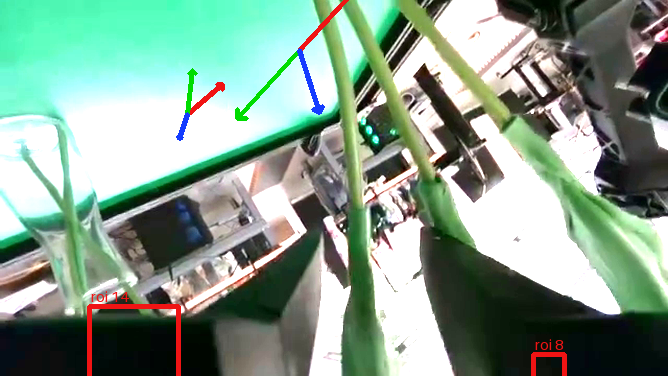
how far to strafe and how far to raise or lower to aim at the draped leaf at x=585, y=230 6.9 cm right and 0.5 cm up.
